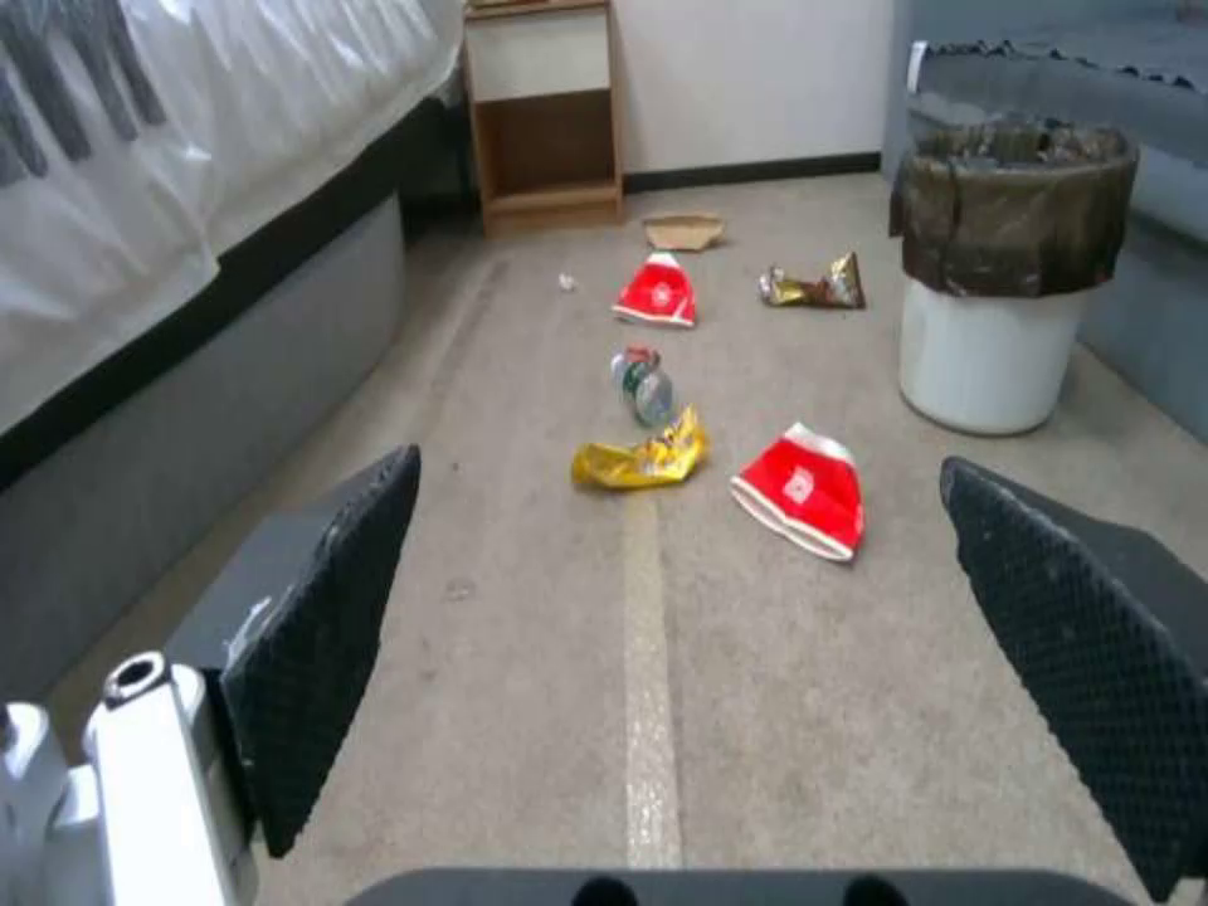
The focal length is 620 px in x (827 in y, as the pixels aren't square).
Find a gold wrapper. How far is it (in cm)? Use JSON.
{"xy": [665, 461], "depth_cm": 78.4}
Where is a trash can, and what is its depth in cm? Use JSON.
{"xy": [1008, 212], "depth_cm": 68.5}
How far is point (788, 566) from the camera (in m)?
0.650
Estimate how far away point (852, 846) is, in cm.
43.4
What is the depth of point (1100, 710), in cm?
8.1
